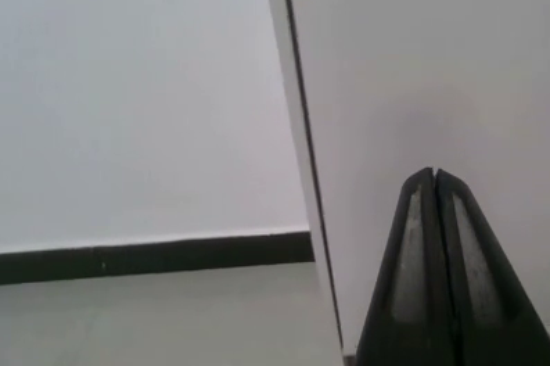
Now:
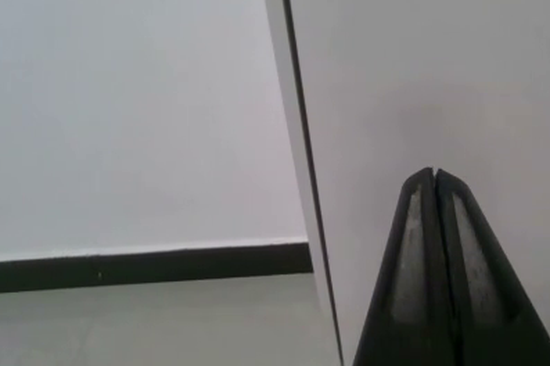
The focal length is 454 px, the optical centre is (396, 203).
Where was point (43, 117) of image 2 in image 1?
[48, 110]
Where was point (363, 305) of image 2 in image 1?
[363, 281]
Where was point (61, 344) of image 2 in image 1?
[66, 334]
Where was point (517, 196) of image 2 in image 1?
[507, 172]
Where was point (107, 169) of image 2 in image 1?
[110, 161]
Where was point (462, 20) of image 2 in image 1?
[452, 4]
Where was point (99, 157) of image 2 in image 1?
[102, 149]
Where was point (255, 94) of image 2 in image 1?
[255, 86]
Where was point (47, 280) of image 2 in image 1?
[51, 272]
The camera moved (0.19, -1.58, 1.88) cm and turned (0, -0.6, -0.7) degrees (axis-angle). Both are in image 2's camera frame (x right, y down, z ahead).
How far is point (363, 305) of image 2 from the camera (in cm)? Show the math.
Match in image 1: (363, 281)
Lens distortion: small
With the camera's turn undone = (363, 281) rotated by (0, 0.6, 0.7) degrees = (367, 281)
Parallax in y = 281 − 305 = -24 px
Pixels from centre = 281 − 203 = 78 px
Depth = (focal length × move down − pixels from centre × move ahead) / parallax = (454 × (-1.58) − 78 × 1.88) / (-24) = (-717.32 − 146.64) / (-24) = -863.96 / (-24) = 36.0 cm
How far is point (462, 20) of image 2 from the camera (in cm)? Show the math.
Match in image 1: (452, 4)
Lens distortion: small
With the camera's turn undone = (452, 4) rotated by (0, 0.6, 0.7) degrees = (459, 4)
Parallax in y = 4 − 20 = -16 px
Pixels from centre = 4 − 203 = -199 px
Depth = (focal length × move down − pixels from centre × move ahead) / parallax = (454 × (-1.58) − (-199) × 1.88) / (-16) = (-717.32 − (-374.12)) / (-16) = -343.2 / (-16) = 21.4 cm
